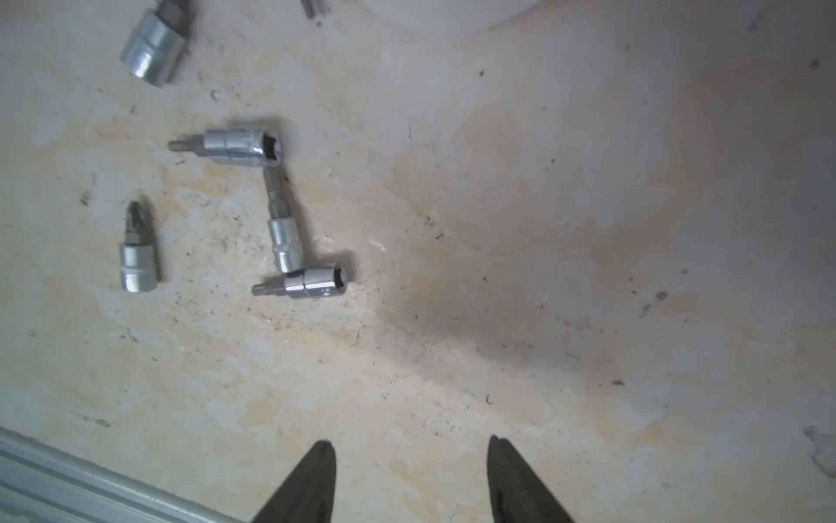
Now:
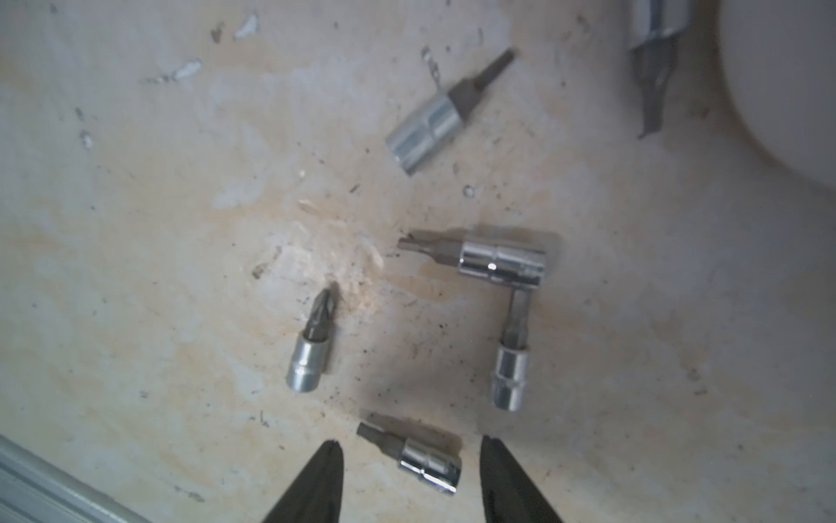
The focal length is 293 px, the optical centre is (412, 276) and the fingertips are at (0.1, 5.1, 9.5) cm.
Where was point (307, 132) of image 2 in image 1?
[82, 66]
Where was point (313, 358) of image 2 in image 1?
[137, 261]
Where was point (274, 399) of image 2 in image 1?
[134, 314]
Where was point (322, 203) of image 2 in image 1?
[113, 127]
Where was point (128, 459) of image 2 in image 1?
[38, 398]
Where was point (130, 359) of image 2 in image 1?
[11, 302]
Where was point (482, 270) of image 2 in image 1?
[223, 154]
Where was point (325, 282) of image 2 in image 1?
[137, 197]
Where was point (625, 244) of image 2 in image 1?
[340, 117]
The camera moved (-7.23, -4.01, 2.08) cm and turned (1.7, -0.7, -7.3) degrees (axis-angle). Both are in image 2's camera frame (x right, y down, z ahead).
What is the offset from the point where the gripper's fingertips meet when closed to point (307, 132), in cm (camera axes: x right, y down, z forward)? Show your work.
Same point in image 1: (82, 66)
Lens distortion: small
Without the rotation = (82, 66) rotated by (-1.7, 0.7, 7.3) degrees = (125, 43)
Disparity in x = 125 - 307 = -182 px
Pixels from centre = 125 - 412 = -287 px
Depth = (focal length × move right - pixels from centre × move ahead) / disparity = (293 × (-7.23) - (-287) × 2.08) / (-182) = (-2118.39 - (-596.96)) / (-182) = -1521.43 / (-182) = 8.4 cm
Right of the camera ≈ -3.0 cm
Down from the camera ≈ -3.8 cm
Offset = (right, down, depth) - fingertips = (-3.0, -3.8, 8.4) - (0.1, 5.1, 9.5) = (-3.1, -8.9, -1.1) cm
Between the fingers? no
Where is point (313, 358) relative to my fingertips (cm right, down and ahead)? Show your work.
Same point in image 1: (137, 261)
Lens distortion: small
Without the rotation = (137, 261) rotated by (-1.7, 0.7, 7.3) degrees = (148, 236)
Disparity in x = 148 - 313 = -165 px
Pixels from centre = 148 - 412 = -264 px
Depth = (focal length × move right - pixels from centre × move ahead) / disparity = (293 × (-7.23) - (-264) × 2.08) / (-165) = (-2118.39 - (-549.12)) / (-165) = -1569.27 / (-165) = 9.5 cm
Right of the camera ≈ -3.2 cm
Down from the camera ≈ 2.5 cm
Offset = (right, down, depth) - fingertips = (-3.2, 2.5, 9.5) - (0.1, 5.1, 9.5) = (-3.3, -2.6, 0.0) cm
Between the fingers? no
